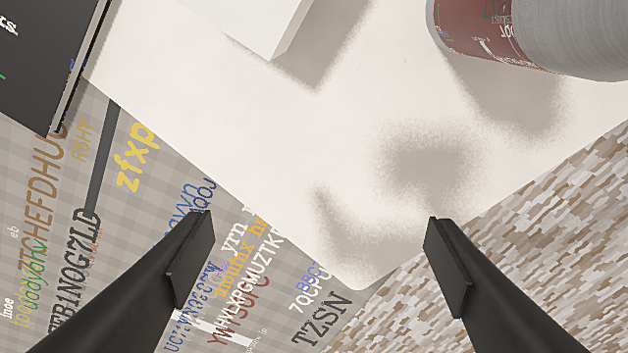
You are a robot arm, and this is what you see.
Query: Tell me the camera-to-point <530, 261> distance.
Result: About 108.4 cm
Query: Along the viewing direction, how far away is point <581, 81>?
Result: About 18.1 cm
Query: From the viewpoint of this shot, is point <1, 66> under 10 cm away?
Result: No
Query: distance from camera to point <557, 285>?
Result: About 113.1 cm
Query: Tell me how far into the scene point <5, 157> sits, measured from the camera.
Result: About 22.0 cm
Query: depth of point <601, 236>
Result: About 102.4 cm
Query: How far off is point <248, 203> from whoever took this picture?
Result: About 22.9 cm
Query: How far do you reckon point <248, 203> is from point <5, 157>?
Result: About 18.1 cm
